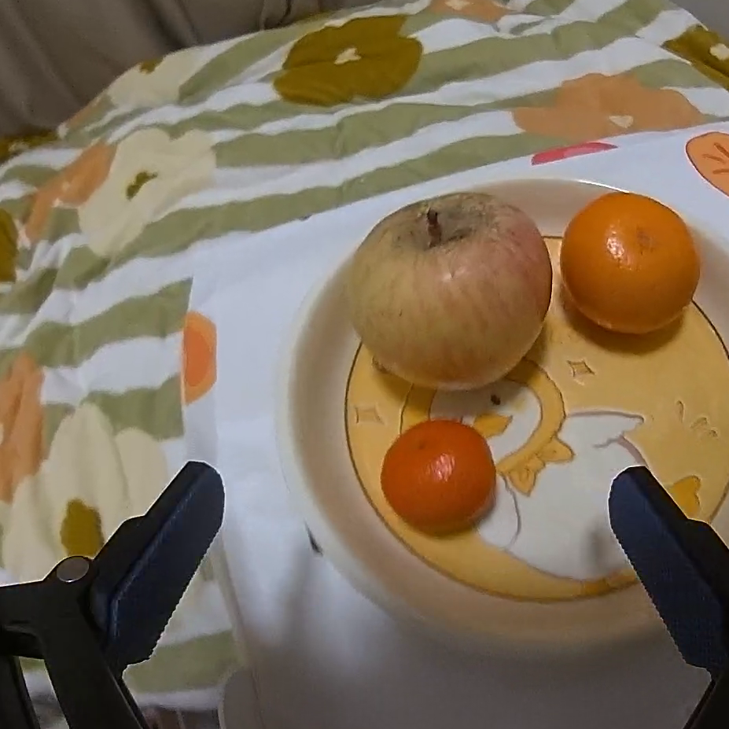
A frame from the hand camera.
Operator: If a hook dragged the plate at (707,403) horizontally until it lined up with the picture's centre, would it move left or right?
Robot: Left.
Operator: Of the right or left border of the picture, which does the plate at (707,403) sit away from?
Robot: Left.
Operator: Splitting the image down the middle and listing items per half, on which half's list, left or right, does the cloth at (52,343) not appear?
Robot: Right.
